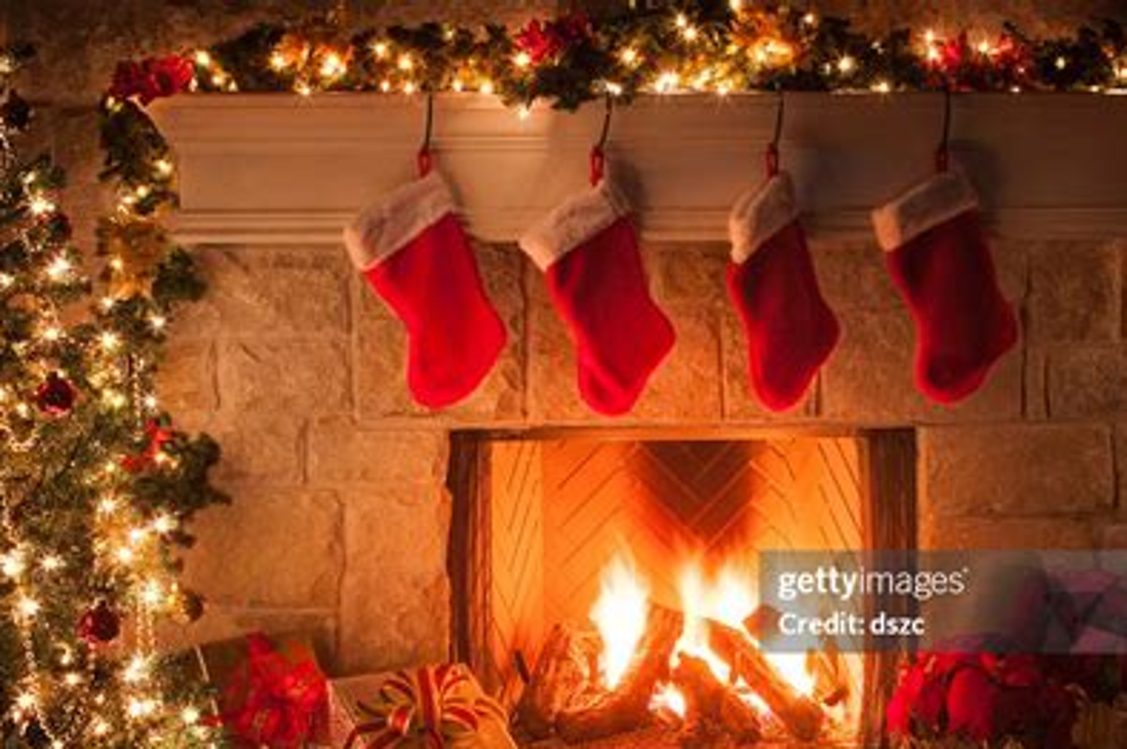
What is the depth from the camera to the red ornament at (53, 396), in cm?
235.7
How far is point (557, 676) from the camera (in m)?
3.21
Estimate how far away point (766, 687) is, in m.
3.17
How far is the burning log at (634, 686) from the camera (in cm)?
318.4
